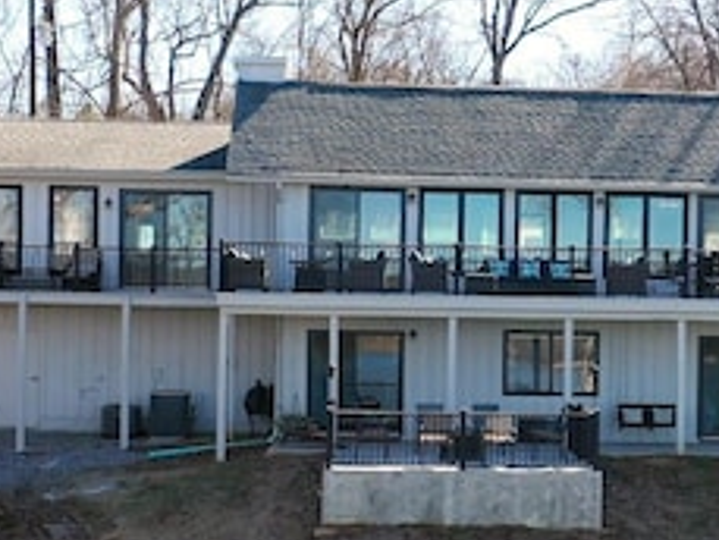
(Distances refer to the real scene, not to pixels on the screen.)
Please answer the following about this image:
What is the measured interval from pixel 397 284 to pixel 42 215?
256 inches

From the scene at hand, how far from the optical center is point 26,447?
19.7 meters

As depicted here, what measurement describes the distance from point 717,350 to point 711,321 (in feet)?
2.39

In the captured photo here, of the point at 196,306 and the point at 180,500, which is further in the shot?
the point at 196,306

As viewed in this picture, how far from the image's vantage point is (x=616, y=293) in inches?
724

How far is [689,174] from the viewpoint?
1965 cm

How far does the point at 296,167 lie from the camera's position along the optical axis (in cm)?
1971

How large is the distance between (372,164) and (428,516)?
666cm

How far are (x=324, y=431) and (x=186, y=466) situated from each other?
2.34m

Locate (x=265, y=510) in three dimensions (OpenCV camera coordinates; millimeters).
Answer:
(-1267, 3283, 16036)

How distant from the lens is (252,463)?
17.9 m

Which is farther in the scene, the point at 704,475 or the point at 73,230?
the point at 73,230

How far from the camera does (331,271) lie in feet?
61.9

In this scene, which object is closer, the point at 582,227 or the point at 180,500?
the point at 180,500

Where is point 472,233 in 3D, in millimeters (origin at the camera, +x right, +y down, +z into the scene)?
(1937, -606, 19887)

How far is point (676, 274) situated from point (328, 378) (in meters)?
6.10

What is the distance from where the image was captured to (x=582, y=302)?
58.8ft

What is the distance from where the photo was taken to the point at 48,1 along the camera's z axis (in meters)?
37.2

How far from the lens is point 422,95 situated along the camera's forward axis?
21702 mm

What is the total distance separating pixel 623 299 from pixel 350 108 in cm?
629

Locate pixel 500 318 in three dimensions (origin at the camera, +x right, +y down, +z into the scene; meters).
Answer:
(2.32, 0.80, 19.04)
